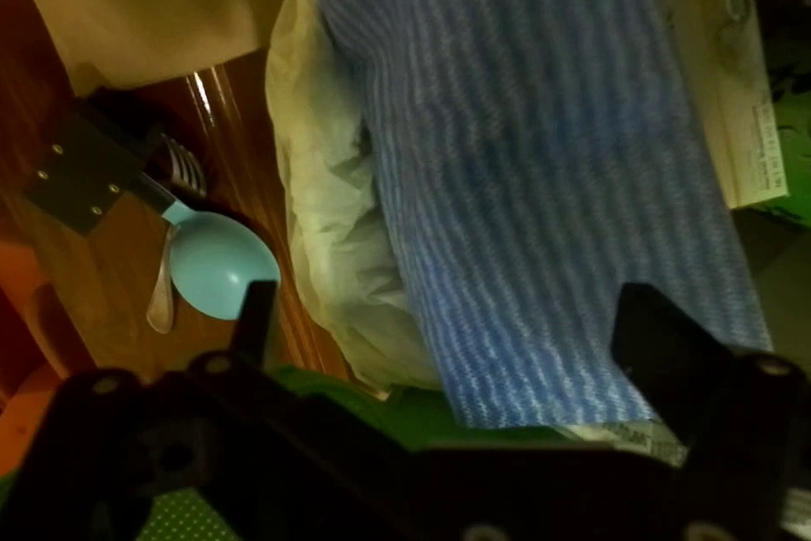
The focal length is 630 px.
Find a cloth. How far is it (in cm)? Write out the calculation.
Position in the image: (542, 165)
Edge pixels: (381, 202), (689, 106)
Span in pixels = sqrt((689 - 381)**2 + (202 - 106)**2) = 323 px
Real span ~ 9.6 cm
Depth = focal length * real span / span in pixels = 630 * 9.6 / 323 = 18.7 cm
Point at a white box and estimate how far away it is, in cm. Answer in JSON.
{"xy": [730, 89], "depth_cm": 21.6}
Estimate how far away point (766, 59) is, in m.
0.236
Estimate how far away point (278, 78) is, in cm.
22.3
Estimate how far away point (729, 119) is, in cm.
21.5
